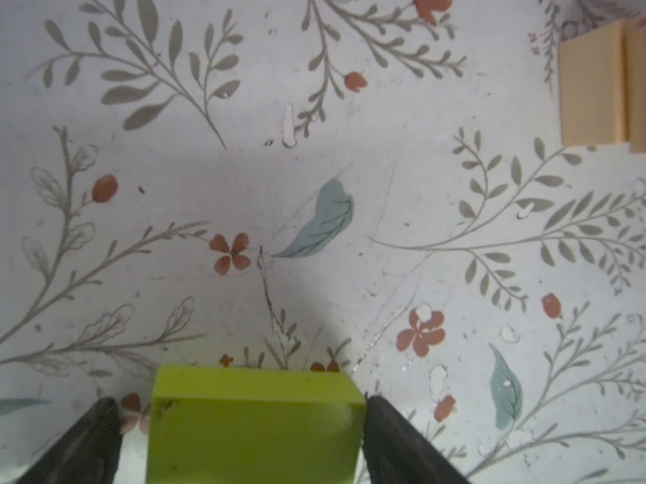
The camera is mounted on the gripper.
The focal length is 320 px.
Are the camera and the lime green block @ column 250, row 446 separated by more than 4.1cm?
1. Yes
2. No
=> 1. Yes
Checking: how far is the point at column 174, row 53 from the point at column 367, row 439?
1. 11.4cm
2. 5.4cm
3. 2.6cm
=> 1. 11.4cm
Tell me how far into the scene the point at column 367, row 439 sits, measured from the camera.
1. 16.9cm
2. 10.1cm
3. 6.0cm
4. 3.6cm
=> 2. 10.1cm
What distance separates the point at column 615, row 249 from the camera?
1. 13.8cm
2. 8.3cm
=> 1. 13.8cm
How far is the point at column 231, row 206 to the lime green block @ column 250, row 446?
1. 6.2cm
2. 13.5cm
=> 1. 6.2cm
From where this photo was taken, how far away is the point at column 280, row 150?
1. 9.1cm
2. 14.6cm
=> 1. 9.1cm
